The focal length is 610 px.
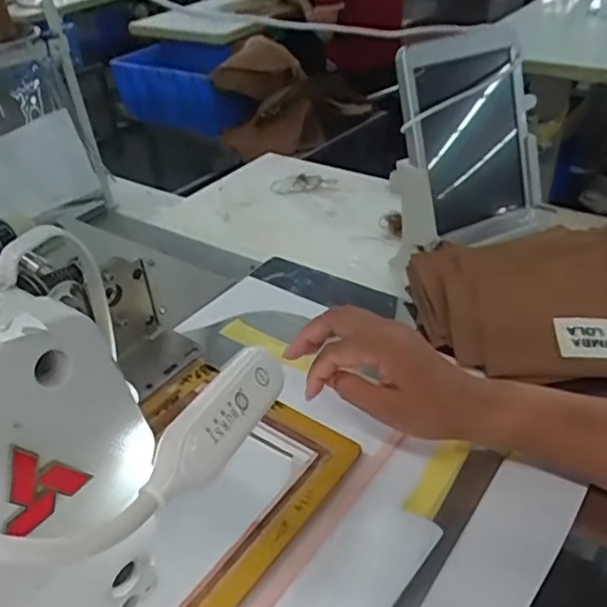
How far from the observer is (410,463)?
45.6cm

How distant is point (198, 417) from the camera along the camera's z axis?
9.88 inches

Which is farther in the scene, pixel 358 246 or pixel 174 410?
pixel 358 246

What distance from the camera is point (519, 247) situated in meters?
0.618

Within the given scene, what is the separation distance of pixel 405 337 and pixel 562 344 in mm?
176

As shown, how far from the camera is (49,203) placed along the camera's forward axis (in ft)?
3.324

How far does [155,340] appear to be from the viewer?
54.3cm

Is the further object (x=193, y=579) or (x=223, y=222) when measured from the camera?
(x=223, y=222)

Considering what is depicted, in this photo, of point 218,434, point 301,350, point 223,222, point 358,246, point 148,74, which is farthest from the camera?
point 148,74

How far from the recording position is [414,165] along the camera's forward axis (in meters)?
0.616

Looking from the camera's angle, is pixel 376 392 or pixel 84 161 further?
pixel 84 161

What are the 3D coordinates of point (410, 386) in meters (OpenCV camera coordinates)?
(0.074, 0.058, 0.420)

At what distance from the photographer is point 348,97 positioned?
6.910ft

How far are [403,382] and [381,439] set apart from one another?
77 millimetres

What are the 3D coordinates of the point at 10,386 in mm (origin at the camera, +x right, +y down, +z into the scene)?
(-96, 27, 195)

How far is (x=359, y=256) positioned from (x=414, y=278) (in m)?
0.142

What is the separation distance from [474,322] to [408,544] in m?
0.251

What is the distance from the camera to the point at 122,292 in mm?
509

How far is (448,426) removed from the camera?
16.68 inches

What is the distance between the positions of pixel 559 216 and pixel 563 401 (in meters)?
0.344

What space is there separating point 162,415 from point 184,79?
176.9 cm

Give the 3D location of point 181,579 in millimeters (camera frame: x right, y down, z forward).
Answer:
(-84, 190, 407)

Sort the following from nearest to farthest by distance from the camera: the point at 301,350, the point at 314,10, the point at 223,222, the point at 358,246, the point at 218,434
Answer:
the point at 218,434 < the point at 301,350 < the point at 358,246 < the point at 223,222 < the point at 314,10
